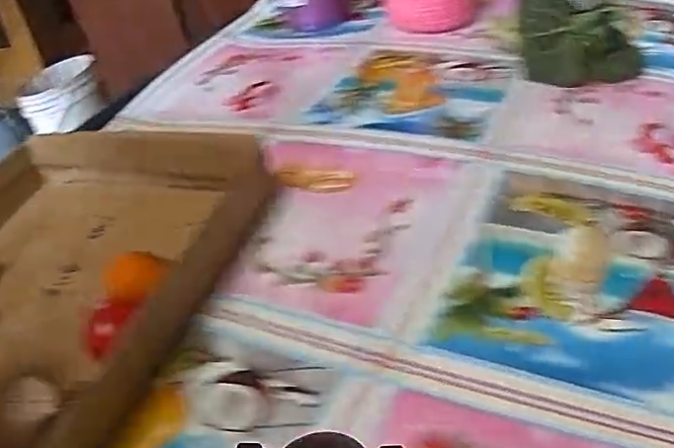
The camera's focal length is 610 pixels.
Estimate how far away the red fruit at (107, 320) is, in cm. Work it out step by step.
Physical span ≈ 2.7 cm
Edges: (88, 350), (122, 298)
Span in pixels = √((122 - 88)² + (350 - 298)²) = 62 px
Depth = focal length × physical span / span in pixels = 610 × 2.7 / 62 = 26.6 cm
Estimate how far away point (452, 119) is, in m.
0.36
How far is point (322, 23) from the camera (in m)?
0.51
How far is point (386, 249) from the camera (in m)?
0.29
